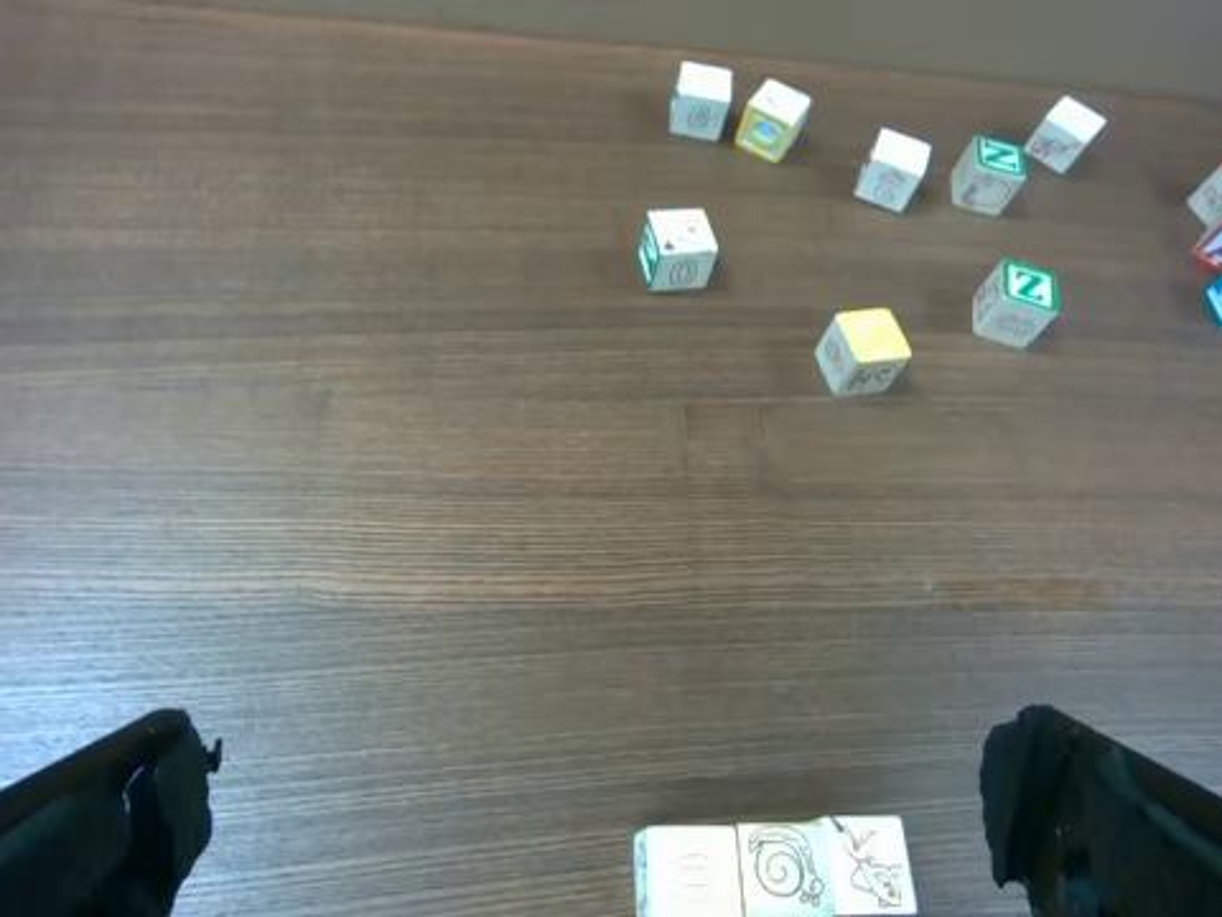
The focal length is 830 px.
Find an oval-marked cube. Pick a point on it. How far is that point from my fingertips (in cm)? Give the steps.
Where the fingertips would meet: at (600, 754), depth: about 9.5 cm
Oval-marked cube: at (1017, 296), depth: about 42.3 cm
Forward = object depth - fingertip depth = 42.3 - 9.5 = 32.8 cm
Right of the fingertips: about 21.1 cm
Down from the fingertips: about -11.8 cm
Total distance = sqrt(forward^2 + right^2 + down^2) = sqrt(32.8^2 + 21.1^2 + (-11.8)^2) = 40.7 cm
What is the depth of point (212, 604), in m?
0.317
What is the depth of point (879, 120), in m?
0.530
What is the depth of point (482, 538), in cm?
34.6
